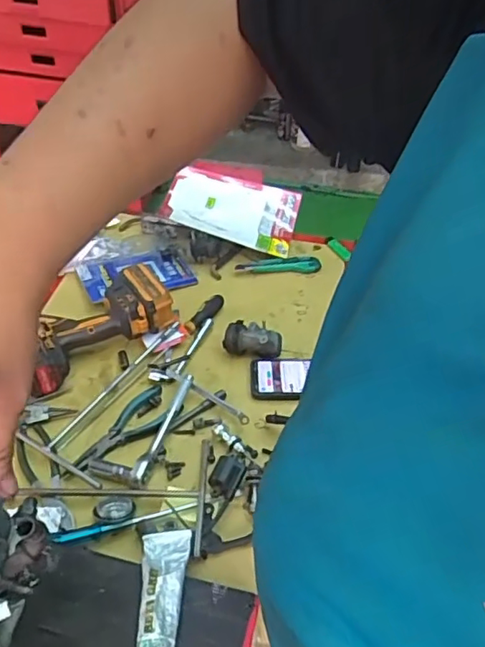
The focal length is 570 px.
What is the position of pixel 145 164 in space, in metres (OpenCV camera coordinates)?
(-0.057, -0.094, 0.343)

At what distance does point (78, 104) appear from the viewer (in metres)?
0.324

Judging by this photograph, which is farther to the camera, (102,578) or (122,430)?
(122,430)

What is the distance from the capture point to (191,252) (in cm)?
114.5

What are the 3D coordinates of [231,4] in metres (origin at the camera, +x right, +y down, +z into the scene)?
(-0.006, -0.191, 0.348)

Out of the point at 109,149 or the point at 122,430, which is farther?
the point at 122,430

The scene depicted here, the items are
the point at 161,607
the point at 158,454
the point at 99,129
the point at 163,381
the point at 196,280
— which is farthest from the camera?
the point at 196,280

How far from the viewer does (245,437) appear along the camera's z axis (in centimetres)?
84.6

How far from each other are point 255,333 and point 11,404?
25.56 inches

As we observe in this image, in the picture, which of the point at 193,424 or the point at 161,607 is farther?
the point at 193,424

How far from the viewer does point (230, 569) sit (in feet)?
2.304

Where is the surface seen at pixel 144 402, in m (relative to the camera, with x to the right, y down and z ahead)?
(-0.150, 0.121, 0.879)

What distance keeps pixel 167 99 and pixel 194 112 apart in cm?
2.0

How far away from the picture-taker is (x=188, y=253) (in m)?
1.143

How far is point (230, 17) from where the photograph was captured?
346 mm

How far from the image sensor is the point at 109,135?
0.326 m

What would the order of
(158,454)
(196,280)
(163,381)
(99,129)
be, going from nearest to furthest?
1. (99,129)
2. (158,454)
3. (163,381)
4. (196,280)

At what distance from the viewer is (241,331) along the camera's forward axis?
957 millimetres

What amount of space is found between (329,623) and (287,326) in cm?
73.9

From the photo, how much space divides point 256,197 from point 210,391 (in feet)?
1.671

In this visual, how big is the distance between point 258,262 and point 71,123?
84.8 centimetres

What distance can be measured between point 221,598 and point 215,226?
794 millimetres

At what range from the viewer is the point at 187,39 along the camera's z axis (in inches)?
13.46
